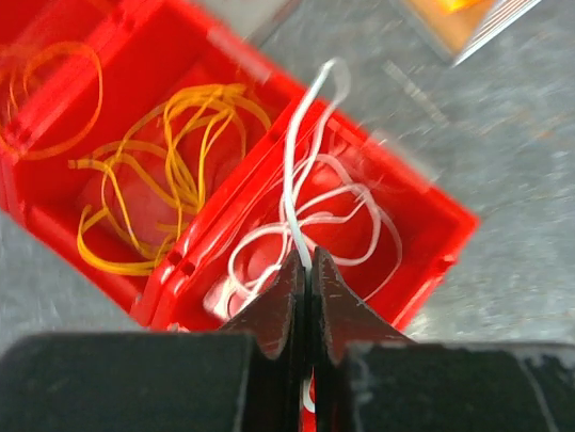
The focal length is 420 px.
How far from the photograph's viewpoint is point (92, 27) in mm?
331

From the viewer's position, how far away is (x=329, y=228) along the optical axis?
305 mm

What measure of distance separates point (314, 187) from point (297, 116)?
8.2cm

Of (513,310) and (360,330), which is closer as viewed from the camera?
(360,330)

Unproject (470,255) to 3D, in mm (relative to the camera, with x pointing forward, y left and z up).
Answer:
(306, -138, -30)

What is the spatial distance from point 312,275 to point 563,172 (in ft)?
0.944

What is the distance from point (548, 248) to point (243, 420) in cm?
33.8

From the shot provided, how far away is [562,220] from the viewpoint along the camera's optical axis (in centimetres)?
30.7

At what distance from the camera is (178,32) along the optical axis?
0.925ft

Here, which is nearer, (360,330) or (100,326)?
(360,330)

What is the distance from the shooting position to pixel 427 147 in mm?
317

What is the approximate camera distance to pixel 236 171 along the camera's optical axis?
240 millimetres

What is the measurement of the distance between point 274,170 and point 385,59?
0.157m

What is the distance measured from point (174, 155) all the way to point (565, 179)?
30.1 centimetres

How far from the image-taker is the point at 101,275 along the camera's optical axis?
27.3cm

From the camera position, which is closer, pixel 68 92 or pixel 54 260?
pixel 68 92

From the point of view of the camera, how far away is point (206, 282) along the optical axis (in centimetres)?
27.2

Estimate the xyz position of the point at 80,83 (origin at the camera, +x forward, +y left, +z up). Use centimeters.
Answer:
(24.9, 12.0, 7.7)

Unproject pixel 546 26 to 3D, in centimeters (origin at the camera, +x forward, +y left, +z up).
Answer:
(32.5, -21.3, 15.7)

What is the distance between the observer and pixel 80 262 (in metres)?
0.276

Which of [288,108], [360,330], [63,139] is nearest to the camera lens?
[360,330]

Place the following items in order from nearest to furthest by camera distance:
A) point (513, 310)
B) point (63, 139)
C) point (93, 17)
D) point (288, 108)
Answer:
1. point (288, 108)
2. point (63, 139)
3. point (513, 310)
4. point (93, 17)

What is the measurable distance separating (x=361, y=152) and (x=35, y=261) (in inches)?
9.83
